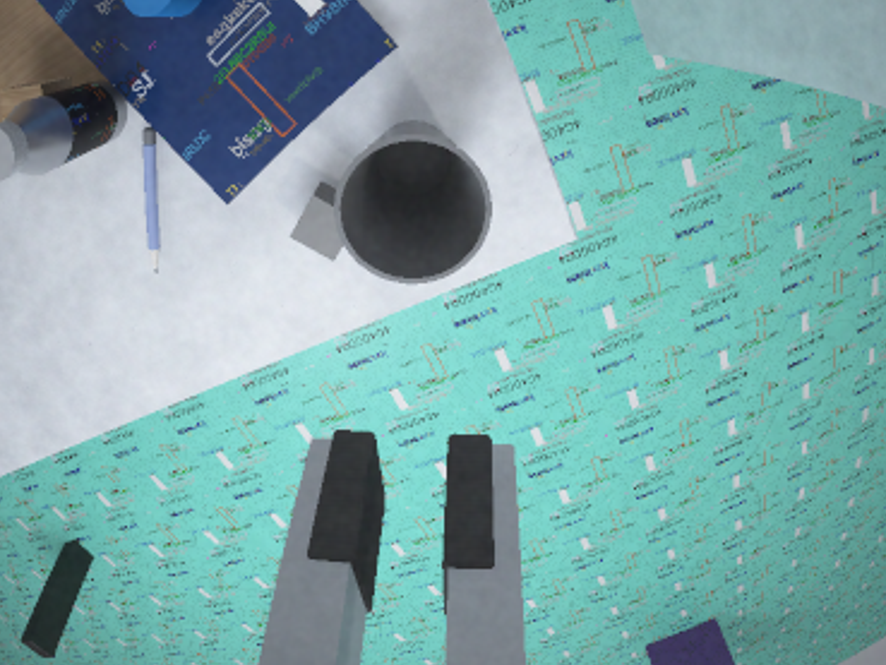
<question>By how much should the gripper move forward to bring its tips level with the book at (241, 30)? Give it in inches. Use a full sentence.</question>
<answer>The axial distance from the jaws to the book at (241, 30) is 10.4 in.</answer>
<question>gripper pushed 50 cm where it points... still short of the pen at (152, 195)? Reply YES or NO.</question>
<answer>NO</answer>
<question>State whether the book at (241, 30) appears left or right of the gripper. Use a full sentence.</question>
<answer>To bring the tool in line with the book at (241, 30), nudge it left.</answer>
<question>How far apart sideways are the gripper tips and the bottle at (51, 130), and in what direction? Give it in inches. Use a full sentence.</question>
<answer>The lateral offset of the bottle at (51, 130) from the gripper fingertips is 8.5 in left.</answer>
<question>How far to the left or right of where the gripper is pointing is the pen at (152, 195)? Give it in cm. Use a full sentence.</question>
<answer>The left/right displacement of the pen at (152, 195) relative to the tool tip is 20.8 cm left.</answer>
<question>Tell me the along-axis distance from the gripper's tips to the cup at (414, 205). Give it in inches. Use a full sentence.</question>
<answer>Only counting the approach direction, the cup at (414, 205) is forward of the fingertip plane by 9.7 in.</answer>
